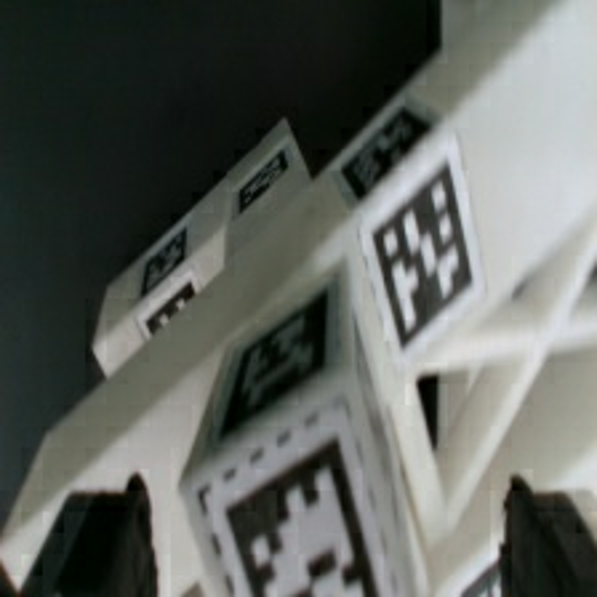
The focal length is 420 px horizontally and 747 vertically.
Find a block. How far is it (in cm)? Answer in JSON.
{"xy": [291, 483], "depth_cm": 6.7}
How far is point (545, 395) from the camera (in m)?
0.135
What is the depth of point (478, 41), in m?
0.114
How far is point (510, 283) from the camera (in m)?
0.108
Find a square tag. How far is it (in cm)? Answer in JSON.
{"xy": [419, 241], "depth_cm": 10.2}
